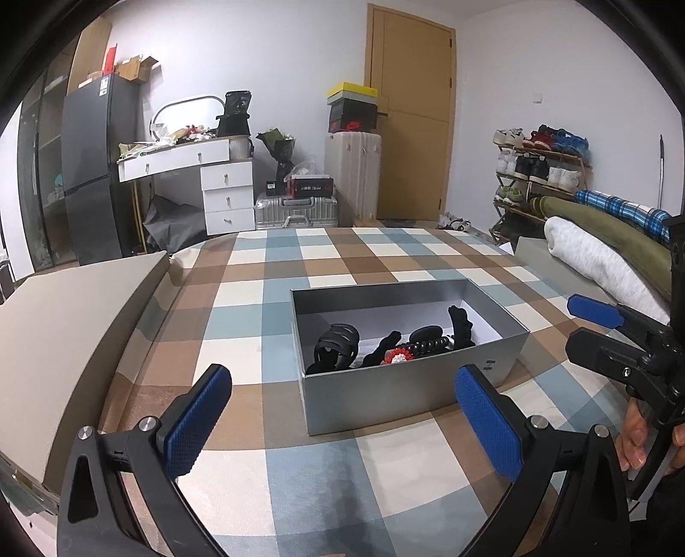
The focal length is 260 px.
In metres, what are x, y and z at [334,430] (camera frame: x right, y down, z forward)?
(-0.006, 0.096, 0.166)

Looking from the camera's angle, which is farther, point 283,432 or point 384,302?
point 384,302

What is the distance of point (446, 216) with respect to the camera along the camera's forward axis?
7.171ft

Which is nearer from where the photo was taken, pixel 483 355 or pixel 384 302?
pixel 483 355

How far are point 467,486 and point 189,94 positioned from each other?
2.401 metres

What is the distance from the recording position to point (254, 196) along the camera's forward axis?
154.3cm

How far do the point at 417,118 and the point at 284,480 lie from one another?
2508mm

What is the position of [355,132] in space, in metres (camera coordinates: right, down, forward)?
(0.083, -1.004, 1.436)

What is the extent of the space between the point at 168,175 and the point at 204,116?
1.815ft

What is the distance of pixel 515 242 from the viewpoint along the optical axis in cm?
144.7

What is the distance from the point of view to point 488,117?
1.545 m

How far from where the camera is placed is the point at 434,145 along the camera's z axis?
2.055 metres

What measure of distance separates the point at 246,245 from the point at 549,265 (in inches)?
24.59

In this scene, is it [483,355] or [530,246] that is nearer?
[483,355]

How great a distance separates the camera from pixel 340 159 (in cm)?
152.1

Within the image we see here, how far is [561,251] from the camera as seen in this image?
37.6cm

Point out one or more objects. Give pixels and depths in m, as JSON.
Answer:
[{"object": "grey box", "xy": [411, 386], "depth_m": 0.161}, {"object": "checked bed cover", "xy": [266, 300], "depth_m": 0.317}]

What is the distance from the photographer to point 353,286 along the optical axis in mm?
226
